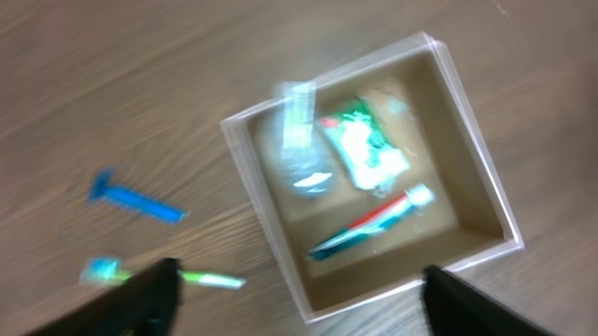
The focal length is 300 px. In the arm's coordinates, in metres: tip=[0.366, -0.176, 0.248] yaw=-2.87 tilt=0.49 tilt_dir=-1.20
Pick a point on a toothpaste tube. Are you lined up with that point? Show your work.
Toothpaste tube: pixel (383, 218)
Going straight down, the gripper lands at: (310, 204)
Gap right in the image ≈ 0.082 m
Gap up in the image ≈ -0.014 m
Image right, in the arm's axes = (cos(yaw), sin(yaw)) = (cos(-2.87), sin(-2.87)) = (-0.963, -0.268)
Image up, in the arm's axes = (-sin(yaw), cos(yaw)) = (0.268, -0.963)
Move = gap right · image right + gap up · image up = 0.082 · (-0.963, -0.268) + (-0.014) · (0.268, -0.963) = (-0.083, -0.008) m
Goal = tip + move = (0.366, -0.176) + (-0.083, -0.008) = (0.283, -0.184) m
Length of the move = √((-0.083)² + (-0.008)²) = 0.083 m
Lined up (within 0.02 m)? 0.083 ≥ 0.02, so no
